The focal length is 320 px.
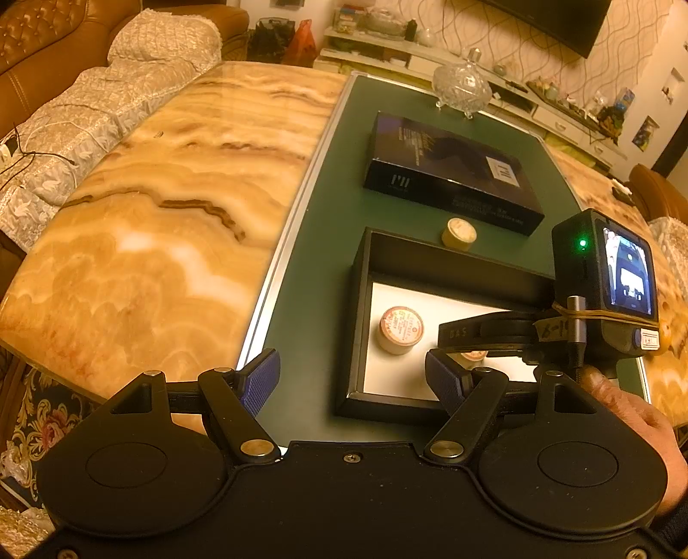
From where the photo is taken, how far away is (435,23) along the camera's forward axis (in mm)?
1605

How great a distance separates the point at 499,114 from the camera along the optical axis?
1778mm

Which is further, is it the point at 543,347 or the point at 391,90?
the point at 391,90

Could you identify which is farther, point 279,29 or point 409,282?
point 279,29

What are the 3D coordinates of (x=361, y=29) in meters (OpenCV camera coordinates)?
(0.064, -1.504, 1.534)

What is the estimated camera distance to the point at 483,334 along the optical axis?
0.191m

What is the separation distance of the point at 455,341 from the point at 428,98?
708 mm

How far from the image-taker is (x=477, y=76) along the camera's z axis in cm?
60.2

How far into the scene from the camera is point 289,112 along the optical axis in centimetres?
54.2

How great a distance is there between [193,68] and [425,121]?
93.8cm

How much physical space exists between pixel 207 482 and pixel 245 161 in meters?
0.451

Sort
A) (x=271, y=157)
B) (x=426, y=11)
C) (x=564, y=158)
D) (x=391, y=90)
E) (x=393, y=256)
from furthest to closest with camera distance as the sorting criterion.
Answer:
(x=426, y=11) > (x=564, y=158) > (x=391, y=90) > (x=271, y=157) > (x=393, y=256)

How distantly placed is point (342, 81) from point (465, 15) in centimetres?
170.0

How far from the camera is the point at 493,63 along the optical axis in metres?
1.755

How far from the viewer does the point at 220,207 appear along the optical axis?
367 millimetres

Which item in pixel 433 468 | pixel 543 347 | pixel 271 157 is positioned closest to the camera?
pixel 433 468

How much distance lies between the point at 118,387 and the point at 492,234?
485 mm

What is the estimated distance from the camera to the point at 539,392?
0.251 feet

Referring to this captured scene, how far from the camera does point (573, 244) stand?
0.475ft

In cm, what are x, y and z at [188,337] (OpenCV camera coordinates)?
(-15.0, 5.6, 26.5)

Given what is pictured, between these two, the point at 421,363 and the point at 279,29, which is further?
the point at 279,29

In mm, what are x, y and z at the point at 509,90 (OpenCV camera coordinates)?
(1016, -1194, 1629)

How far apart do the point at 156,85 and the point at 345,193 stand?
0.900 m
